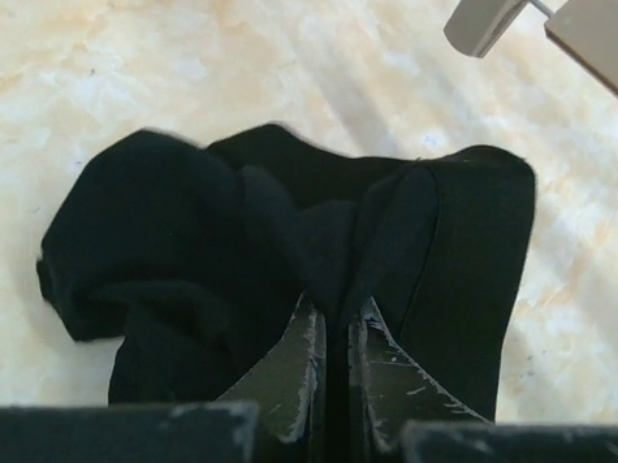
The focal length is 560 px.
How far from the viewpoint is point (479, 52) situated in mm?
244

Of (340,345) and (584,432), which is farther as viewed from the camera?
(340,345)

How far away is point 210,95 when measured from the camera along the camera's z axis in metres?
0.31

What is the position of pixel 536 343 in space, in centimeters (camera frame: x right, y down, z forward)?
(12.1, 6.0, 29.1)

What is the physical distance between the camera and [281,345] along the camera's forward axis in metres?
0.11

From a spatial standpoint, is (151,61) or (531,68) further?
(531,68)

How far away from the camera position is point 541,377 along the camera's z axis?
0.933 feet

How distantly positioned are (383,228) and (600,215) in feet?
0.80

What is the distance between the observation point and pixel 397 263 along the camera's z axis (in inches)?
6.18

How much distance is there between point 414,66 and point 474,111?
4.7 cm

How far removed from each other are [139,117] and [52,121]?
0.04 meters

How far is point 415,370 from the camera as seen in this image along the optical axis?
9.3 cm

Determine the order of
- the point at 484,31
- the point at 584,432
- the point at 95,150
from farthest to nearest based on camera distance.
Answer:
the point at 95,150 > the point at 484,31 > the point at 584,432

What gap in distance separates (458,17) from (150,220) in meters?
0.16

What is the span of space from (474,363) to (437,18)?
11.00 inches

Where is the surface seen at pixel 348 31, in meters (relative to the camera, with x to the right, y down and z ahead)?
(0.025, -0.124, 0.349)

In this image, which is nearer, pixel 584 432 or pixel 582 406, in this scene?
pixel 584 432

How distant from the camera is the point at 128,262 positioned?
21.4 cm

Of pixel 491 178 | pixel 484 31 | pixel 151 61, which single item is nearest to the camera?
pixel 491 178

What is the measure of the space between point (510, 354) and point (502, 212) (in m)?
0.15

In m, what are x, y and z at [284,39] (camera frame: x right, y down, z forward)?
(-0.014, -0.113, 0.334)

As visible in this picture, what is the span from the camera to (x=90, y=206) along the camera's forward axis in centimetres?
21.9

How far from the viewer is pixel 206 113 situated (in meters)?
0.30
